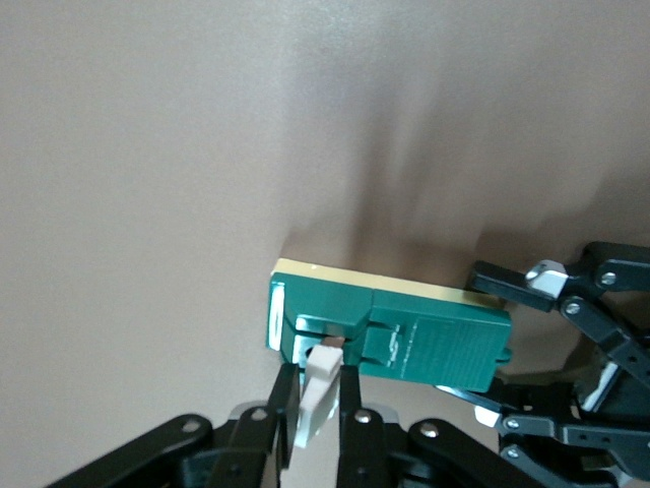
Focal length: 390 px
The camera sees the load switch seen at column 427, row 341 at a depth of 18.7cm.
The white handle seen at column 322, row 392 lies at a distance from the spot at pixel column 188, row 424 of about 5.4cm.
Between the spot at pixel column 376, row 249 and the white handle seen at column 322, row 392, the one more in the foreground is the white handle seen at column 322, row 392.
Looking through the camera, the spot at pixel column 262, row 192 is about 19.9cm away.
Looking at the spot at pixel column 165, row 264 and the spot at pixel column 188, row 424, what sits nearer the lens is the spot at pixel column 188, row 424.
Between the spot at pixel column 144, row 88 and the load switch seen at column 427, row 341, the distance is 18.0cm.
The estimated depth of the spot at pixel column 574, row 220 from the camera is 18.8cm.
